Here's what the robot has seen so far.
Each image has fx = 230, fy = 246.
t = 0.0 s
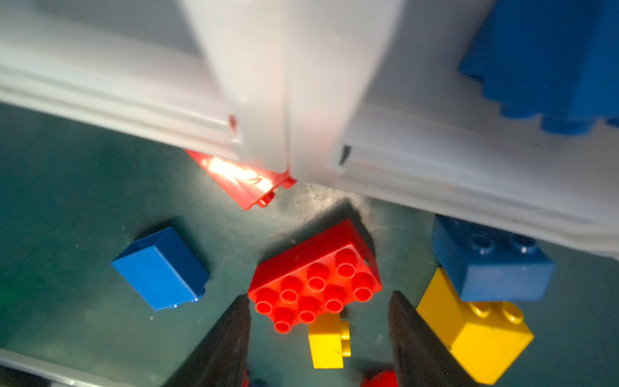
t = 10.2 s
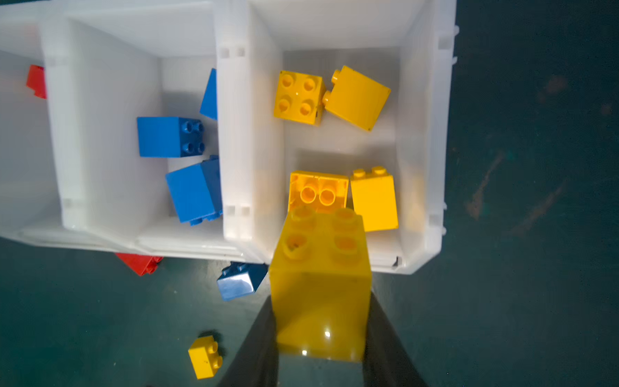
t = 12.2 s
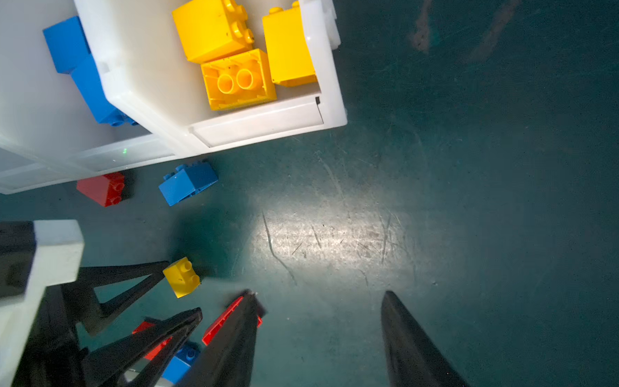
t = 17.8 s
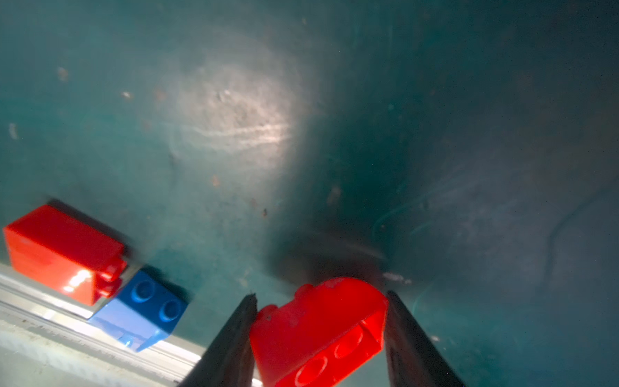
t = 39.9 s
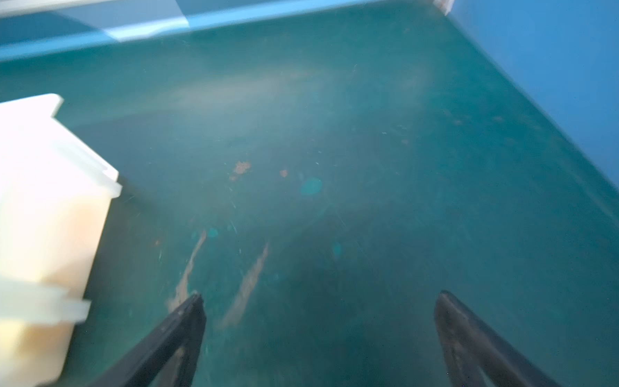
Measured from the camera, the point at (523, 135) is 22.1 centimetres away.
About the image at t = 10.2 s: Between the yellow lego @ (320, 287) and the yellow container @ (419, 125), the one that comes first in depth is the yellow lego.
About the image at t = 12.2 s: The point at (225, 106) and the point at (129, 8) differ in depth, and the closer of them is the point at (129, 8).
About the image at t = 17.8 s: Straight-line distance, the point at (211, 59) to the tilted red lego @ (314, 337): 8.8 centimetres.
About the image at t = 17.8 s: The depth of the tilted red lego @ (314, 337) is 8.2 centimetres.
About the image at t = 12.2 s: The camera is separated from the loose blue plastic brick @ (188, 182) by 19.4 centimetres.
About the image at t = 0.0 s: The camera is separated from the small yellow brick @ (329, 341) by 14.7 centimetres.
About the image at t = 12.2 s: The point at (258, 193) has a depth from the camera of 21.7 centimetres.
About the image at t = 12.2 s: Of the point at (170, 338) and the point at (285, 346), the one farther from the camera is the point at (285, 346).
